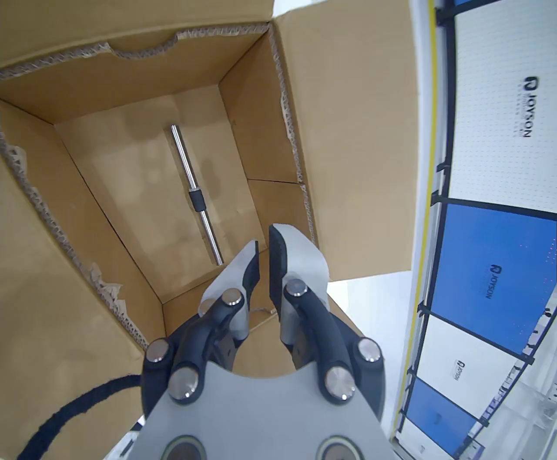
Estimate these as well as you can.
The distance from the camera to the box at 348,130 comes out to 21.1 cm.
Comparing point 48,396 with the thin metal rod at 199,196, the object at greater depth is the thin metal rod at 199,196.
The actual distance between the thin metal rod at 199,196 and the box at 348,130 is close to 22.9 cm.
Comparing how far point 232,33 and point 474,342 are from the camera, the nearer is point 232,33.
In this photo, of point 235,119 and point 228,207, the more distant one is point 228,207.
The camera depth at point 47,384 is 14.8 cm.
From the viewpoint of this photo, point 231,23 is 16.1 cm away.
